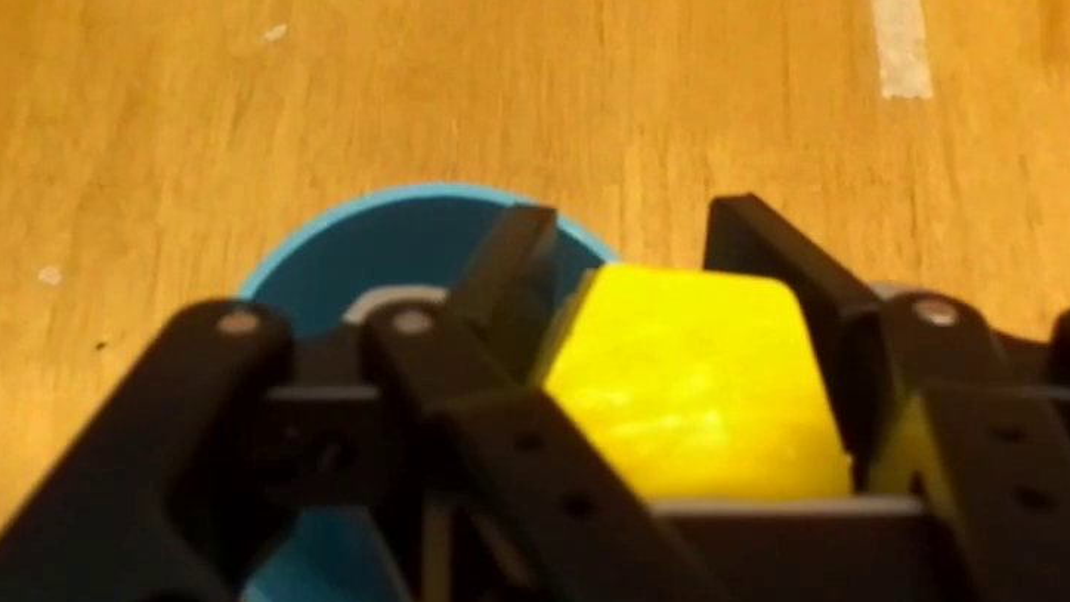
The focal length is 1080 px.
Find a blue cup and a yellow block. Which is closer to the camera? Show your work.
Blue cup: at (402, 237), depth ≈ 18.9 cm
Yellow block: at (685, 382), depth ≈ 12.8 cm
Comparison: 12.8 < 18.9
Answer: yellow block
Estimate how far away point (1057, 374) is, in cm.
12.3
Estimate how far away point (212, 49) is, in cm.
28.3
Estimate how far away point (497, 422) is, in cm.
9.7
